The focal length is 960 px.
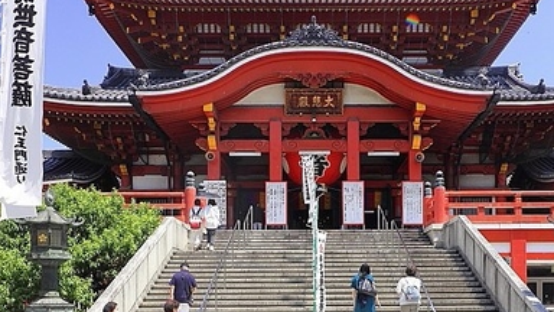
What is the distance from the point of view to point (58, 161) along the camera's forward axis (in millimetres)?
29843

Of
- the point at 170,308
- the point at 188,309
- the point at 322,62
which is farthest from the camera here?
the point at 322,62

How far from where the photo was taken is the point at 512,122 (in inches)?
1023

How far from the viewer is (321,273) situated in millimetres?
18695

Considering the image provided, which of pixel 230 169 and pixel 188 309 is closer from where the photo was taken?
pixel 188 309

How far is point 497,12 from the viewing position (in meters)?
27.4

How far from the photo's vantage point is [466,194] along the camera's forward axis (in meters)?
21.6

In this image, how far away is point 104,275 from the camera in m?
19.4

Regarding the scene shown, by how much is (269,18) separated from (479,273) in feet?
39.6

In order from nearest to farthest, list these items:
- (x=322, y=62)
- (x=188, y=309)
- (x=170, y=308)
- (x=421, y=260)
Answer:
(x=170, y=308)
(x=188, y=309)
(x=421, y=260)
(x=322, y=62)

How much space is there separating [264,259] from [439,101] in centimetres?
687

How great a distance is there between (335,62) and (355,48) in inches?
24.8

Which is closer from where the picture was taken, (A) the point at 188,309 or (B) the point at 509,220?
(A) the point at 188,309

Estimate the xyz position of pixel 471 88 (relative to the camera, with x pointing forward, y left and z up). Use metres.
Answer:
(23.81, -4.87, 1.68)

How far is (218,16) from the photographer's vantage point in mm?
27593

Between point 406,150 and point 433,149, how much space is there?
7.46 feet

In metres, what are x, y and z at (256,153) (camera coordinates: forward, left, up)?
(26.09, 0.56, 0.07)

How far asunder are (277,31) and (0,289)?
42.9 ft

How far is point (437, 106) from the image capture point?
2434 cm

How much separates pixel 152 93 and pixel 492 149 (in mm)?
9895

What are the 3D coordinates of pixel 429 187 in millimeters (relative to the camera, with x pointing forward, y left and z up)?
(26258, -4187, -849)

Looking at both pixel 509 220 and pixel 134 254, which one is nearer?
pixel 134 254

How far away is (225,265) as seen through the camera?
19829 mm
